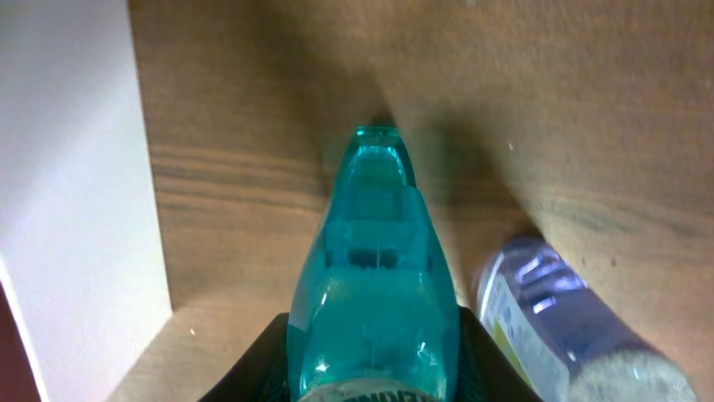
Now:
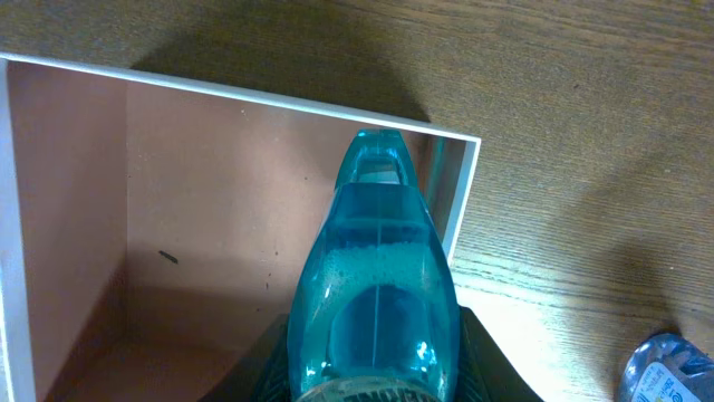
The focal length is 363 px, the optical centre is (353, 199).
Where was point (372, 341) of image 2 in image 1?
moved
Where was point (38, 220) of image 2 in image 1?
out of view
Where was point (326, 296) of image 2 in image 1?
moved
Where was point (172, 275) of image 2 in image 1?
out of view
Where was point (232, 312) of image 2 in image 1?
out of view
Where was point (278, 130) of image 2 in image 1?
out of view
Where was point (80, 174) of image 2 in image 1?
out of view
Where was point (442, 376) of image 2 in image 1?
on the gripper
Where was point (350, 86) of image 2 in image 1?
out of view
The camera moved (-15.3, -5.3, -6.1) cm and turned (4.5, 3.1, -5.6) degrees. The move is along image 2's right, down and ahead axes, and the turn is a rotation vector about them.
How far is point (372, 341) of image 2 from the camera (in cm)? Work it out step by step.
Match in image 1: it moved, so can't triangulate
Estimated depth ≈ 6.6 cm
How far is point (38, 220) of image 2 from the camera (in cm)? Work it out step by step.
Match in image 1: out of view, so can't triangulate
Estimated depth ≈ 16.7 cm
